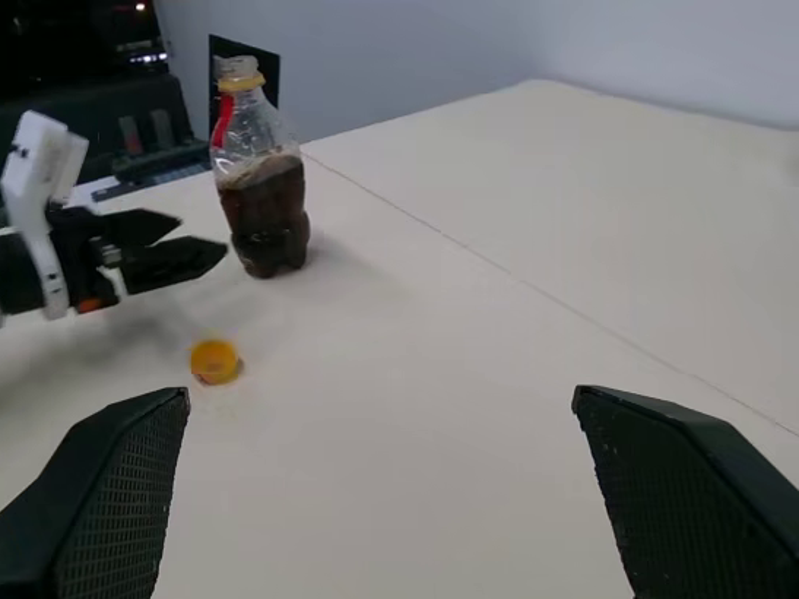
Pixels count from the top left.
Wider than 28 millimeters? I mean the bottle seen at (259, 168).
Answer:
yes
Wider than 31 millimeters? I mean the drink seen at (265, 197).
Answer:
yes
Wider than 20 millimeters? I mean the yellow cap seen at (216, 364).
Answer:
yes
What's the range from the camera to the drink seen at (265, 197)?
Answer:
About 40.6 centimeters from the camera.
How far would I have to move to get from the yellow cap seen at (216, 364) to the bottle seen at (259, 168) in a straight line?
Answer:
About 14.3 centimeters apart.
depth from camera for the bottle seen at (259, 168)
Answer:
It's roughly 39.5 centimeters from the lens.
